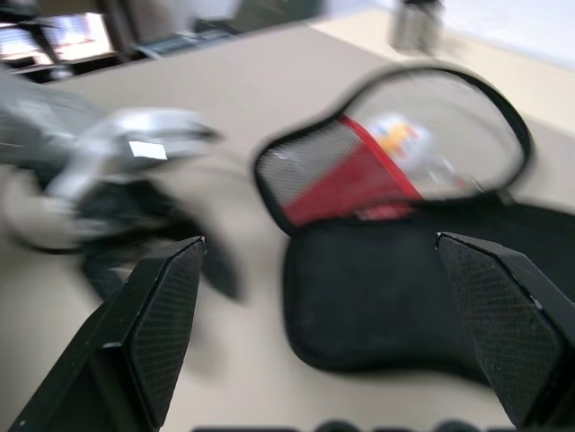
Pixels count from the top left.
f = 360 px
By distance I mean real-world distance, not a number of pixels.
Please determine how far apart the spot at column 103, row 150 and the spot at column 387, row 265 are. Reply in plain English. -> In the real scene, the spot at column 103, row 150 and the spot at column 387, row 265 are separated by 20.4 cm, point to point.
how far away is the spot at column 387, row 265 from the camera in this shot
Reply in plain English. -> From where the picture was taken, the spot at column 387, row 265 is about 26.3 cm away.
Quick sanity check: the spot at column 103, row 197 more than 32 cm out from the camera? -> No.
